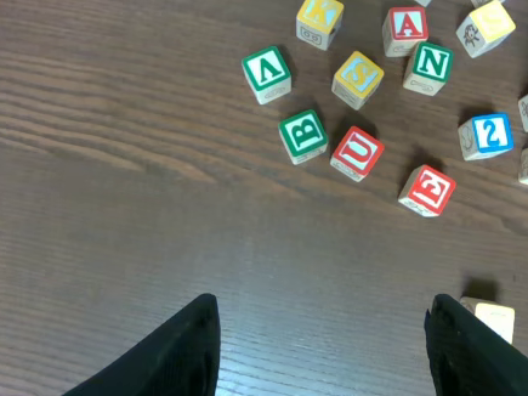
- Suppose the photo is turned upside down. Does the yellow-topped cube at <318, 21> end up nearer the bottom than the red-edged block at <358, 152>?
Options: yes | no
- yes
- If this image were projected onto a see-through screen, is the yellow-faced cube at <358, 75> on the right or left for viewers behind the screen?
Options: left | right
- left
